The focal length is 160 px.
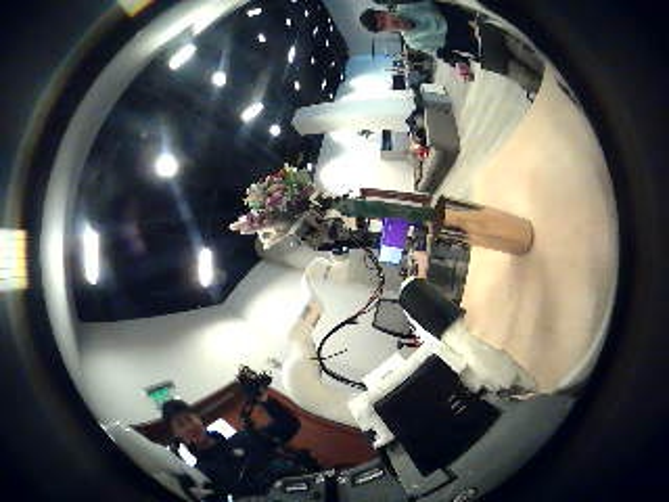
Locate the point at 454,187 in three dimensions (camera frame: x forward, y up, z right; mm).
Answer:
(2100, 1001, 2077)

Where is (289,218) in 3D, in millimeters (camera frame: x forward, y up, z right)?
(404, 75, -106)

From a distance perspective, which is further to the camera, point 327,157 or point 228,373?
point 327,157

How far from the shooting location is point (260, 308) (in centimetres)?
229.2

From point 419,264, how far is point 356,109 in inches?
134.89

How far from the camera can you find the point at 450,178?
2.249 m

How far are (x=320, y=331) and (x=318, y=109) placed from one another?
4.613 meters

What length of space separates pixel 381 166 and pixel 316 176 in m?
1.836

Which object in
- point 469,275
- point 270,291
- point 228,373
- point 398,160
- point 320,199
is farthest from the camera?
point 398,160

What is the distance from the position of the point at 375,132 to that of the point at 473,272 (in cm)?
476.7

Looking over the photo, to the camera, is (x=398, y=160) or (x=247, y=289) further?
(x=398, y=160)

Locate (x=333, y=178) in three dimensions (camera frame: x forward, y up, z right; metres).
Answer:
(4.212, 1.910, 0.098)

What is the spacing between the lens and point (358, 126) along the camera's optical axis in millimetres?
3048

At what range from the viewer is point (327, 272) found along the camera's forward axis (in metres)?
0.633

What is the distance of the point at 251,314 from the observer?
2.201 m

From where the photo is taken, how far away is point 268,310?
2.253m

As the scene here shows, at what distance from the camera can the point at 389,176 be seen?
3748 mm

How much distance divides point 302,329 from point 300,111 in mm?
4745

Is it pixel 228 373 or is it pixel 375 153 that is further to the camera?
pixel 375 153

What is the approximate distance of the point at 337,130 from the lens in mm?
3358

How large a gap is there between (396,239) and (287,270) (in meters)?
1.965

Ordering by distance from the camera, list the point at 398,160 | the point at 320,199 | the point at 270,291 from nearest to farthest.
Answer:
the point at 320,199 < the point at 270,291 < the point at 398,160

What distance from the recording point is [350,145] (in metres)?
4.065
